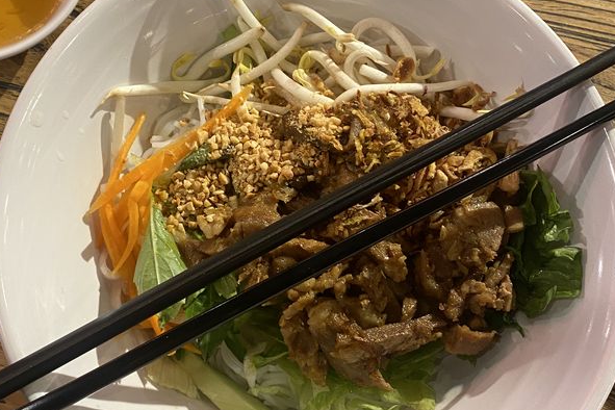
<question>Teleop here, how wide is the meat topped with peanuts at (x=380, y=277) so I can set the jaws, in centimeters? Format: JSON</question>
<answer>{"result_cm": 9.3}</answer>
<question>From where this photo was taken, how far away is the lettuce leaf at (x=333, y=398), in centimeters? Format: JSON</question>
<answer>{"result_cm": 33.0}</answer>
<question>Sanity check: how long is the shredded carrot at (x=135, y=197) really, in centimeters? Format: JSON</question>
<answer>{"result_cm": 7.1}</answer>
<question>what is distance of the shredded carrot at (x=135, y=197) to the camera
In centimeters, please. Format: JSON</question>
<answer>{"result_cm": 34.0}</answer>
